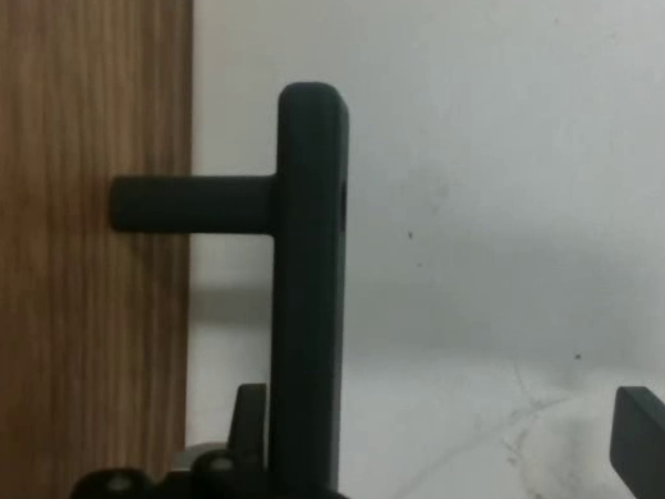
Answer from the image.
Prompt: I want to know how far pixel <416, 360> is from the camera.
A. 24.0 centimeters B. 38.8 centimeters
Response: A.

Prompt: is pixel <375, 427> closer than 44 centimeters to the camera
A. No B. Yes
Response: B.

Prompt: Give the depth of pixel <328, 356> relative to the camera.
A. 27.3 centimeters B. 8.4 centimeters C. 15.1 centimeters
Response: C.

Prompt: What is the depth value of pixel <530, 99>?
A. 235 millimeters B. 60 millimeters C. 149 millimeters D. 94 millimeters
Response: A.

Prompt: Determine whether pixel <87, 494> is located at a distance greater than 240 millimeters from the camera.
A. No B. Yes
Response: A.

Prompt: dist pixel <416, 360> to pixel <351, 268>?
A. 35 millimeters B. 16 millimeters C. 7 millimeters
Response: A.

